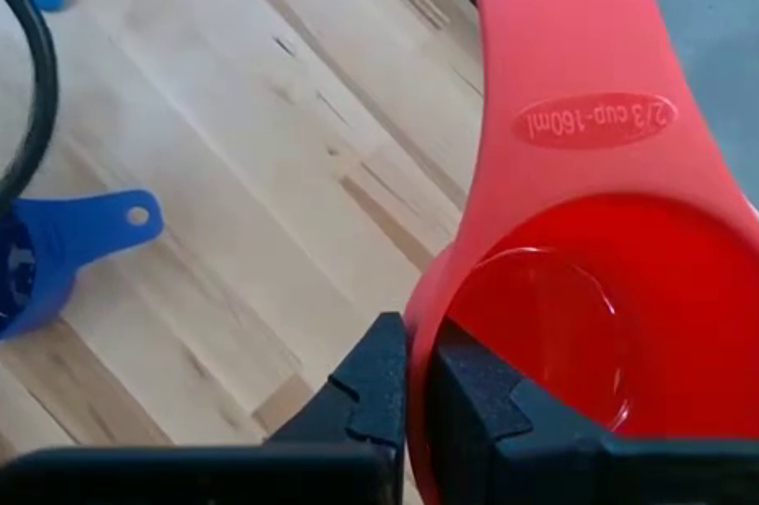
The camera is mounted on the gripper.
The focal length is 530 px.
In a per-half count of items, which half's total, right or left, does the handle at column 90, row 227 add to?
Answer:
left
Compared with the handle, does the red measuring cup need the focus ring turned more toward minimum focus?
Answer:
yes
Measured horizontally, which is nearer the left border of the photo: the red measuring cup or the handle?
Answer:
the handle
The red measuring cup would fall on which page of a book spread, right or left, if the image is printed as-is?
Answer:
right
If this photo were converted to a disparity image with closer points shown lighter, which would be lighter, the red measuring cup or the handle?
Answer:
the red measuring cup
